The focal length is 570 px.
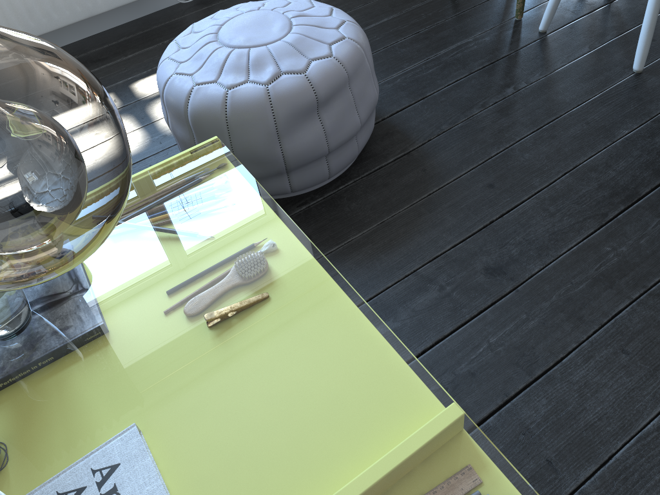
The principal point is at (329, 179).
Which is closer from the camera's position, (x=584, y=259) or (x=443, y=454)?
(x=584, y=259)

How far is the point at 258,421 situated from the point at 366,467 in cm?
203

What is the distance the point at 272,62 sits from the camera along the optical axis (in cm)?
138

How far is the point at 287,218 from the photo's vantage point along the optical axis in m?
10.5

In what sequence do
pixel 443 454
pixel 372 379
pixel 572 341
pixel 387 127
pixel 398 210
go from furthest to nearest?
pixel 372 379, pixel 443 454, pixel 387 127, pixel 398 210, pixel 572 341

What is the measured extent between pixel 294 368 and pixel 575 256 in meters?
9.64

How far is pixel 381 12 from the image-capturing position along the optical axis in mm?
2311

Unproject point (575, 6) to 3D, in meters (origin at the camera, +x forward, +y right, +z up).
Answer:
(2.15, 0.93, 0.65)

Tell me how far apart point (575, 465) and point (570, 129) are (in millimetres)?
950

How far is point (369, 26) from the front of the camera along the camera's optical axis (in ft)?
7.34

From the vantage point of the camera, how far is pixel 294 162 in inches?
56.1

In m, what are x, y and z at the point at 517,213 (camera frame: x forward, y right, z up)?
(1.42, 0.47, -0.08)

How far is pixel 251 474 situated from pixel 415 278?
993cm

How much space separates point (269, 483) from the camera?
32.0 feet

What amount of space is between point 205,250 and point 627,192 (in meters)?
9.82

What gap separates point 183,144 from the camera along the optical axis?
4.90ft

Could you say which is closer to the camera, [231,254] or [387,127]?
[387,127]

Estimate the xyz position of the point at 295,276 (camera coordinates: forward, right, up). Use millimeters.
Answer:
(10518, -639, -1785)

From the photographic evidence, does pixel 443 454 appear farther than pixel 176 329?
No

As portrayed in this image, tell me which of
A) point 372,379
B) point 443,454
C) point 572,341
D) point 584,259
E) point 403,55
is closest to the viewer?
point 572,341

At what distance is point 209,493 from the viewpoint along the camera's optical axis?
972 centimetres

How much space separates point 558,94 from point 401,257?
802 mm

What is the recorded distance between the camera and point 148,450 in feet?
32.6
